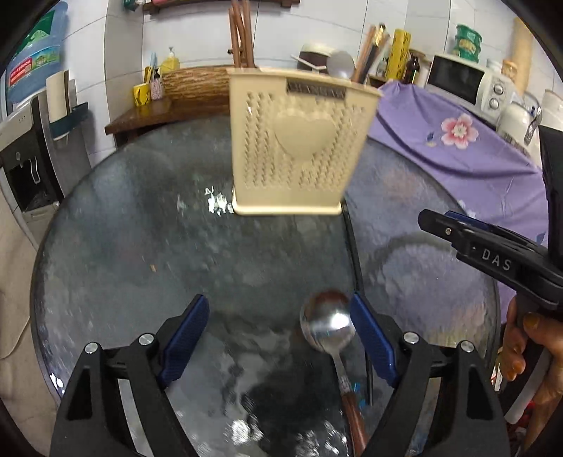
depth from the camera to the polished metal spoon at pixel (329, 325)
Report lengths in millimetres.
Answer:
146 millimetres.
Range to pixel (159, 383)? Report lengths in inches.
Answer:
2.0 inches.
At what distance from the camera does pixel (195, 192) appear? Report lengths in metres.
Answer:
0.269 metres.
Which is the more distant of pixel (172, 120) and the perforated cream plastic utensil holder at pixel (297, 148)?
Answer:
Pixel (172, 120).
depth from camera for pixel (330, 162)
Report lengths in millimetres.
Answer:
210 millimetres.
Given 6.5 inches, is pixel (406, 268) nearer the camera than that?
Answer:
No.
